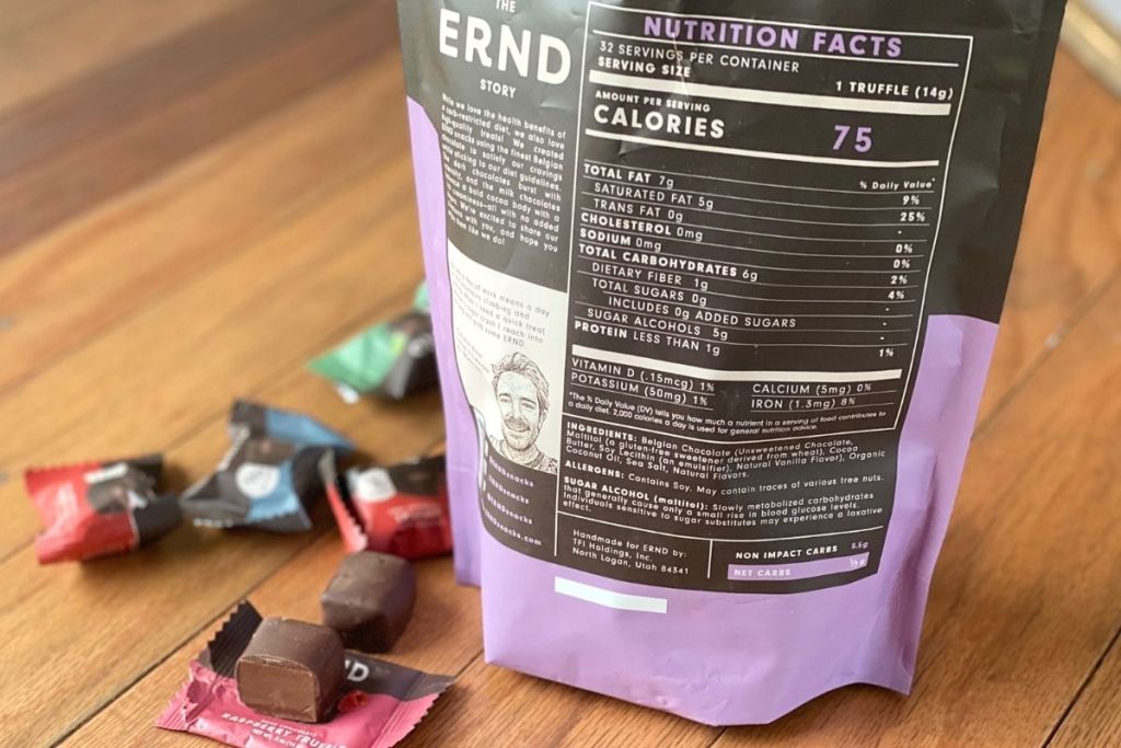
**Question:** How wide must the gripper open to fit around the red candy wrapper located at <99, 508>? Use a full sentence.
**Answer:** The span of the red candy wrapper located at <99, 508> from edge to edge is 2.8cm.

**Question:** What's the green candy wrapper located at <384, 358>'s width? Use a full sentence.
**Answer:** The green candy wrapper located at <384, 358> measures 3.6cm across.

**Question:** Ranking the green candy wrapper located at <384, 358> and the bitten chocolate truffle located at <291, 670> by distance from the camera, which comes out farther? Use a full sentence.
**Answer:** Looking at the green candy wrapper located at <384, 358> and the bitten chocolate truffle located at <291, 670>, the one further back is the green candy wrapper.

